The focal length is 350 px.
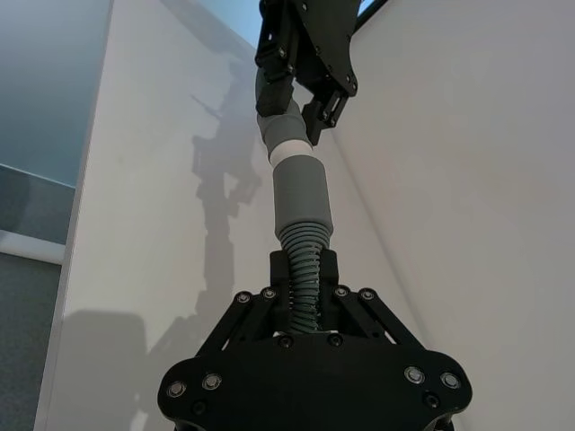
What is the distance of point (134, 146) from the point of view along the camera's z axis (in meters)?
0.350

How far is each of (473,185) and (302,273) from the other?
0.498 metres

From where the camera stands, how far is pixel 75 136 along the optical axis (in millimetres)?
1062

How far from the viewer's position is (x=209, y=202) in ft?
1.207

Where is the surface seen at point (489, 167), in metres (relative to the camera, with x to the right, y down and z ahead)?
(0.315, -0.075, 0.552)

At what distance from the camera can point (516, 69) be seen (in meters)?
0.557

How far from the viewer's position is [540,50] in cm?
53.8

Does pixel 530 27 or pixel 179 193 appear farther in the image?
pixel 530 27

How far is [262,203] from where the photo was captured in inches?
16.60

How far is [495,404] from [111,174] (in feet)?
1.807

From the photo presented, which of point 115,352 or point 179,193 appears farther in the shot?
point 179,193

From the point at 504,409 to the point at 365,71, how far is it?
706 millimetres

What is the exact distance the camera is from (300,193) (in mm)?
181

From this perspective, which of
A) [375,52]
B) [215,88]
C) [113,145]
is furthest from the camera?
[375,52]

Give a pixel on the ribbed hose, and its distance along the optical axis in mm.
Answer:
(305, 270), 166 mm

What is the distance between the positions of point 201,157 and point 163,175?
6.2 cm

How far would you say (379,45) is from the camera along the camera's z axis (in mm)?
809

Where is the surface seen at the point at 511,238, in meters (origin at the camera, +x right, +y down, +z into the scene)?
(0.319, 0.033, 0.502)
